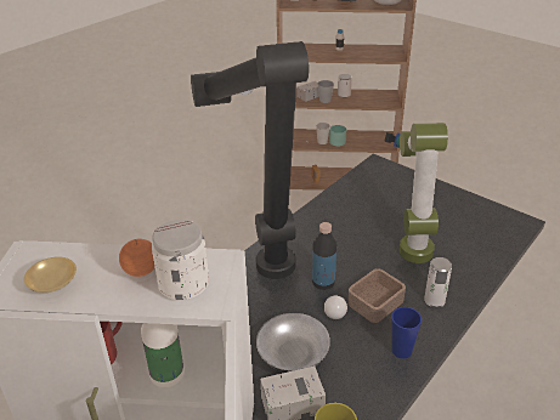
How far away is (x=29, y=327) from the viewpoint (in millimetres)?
985

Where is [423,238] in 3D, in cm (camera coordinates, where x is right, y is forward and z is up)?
(39.6, 166.9, -7.8)

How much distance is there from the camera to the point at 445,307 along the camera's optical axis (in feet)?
5.142

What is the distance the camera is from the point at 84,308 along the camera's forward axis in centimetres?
98.6

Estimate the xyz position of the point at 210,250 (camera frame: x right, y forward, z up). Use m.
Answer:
(-0.122, 1.092, -0.072)

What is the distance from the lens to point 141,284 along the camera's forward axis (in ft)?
3.369

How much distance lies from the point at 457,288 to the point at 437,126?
43.8 cm

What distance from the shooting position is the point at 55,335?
993 mm

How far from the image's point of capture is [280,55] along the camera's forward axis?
119.2cm

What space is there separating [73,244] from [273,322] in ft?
1.846

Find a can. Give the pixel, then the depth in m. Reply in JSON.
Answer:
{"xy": [437, 282], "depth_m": 1.508}

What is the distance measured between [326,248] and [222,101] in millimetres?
458

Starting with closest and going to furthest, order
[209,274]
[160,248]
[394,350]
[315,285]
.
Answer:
[160,248] → [209,274] → [394,350] → [315,285]

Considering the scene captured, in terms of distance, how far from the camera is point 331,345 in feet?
4.849

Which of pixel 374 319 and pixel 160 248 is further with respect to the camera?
pixel 374 319

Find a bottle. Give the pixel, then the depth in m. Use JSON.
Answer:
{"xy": [163, 353], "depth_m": 1.066}

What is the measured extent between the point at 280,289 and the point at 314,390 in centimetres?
37.6

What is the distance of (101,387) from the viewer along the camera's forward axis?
1066 mm
